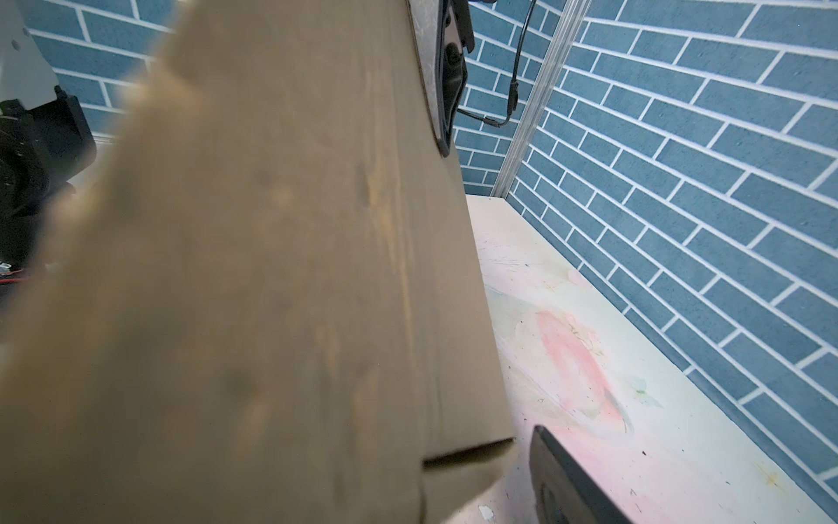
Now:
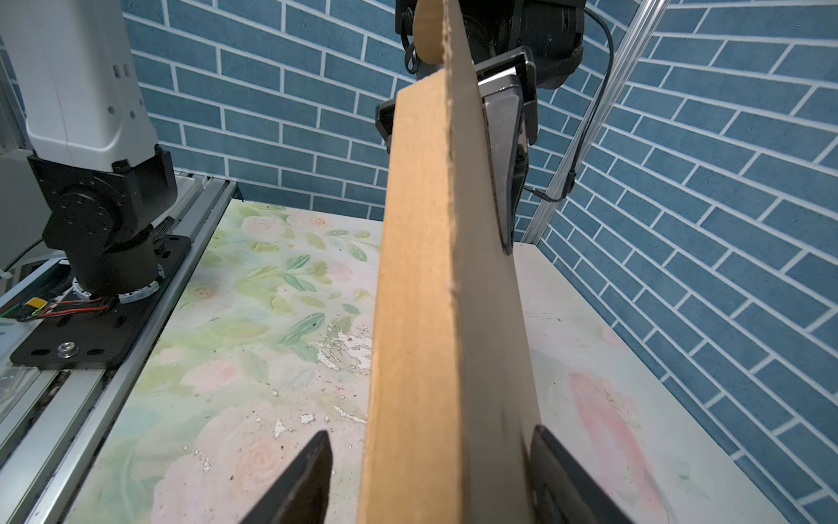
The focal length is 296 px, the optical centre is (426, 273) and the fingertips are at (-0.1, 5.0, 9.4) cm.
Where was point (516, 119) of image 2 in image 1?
[440, 1]
